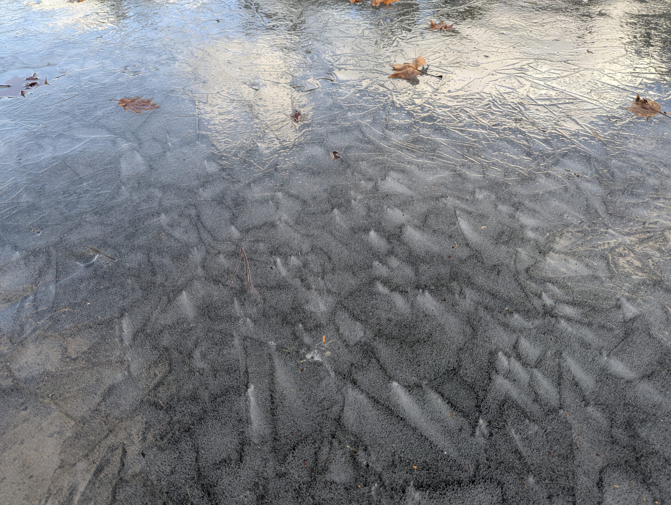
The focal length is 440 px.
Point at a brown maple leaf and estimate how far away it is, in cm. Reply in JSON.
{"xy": [138, 104], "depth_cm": 133.1}
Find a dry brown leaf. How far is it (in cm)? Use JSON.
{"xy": [645, 107], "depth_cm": 123.0}
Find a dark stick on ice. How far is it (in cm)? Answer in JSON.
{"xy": [246, 272], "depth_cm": 88.4}
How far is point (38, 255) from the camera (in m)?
0.92
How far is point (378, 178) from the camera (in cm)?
106.0
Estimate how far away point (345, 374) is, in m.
0.74
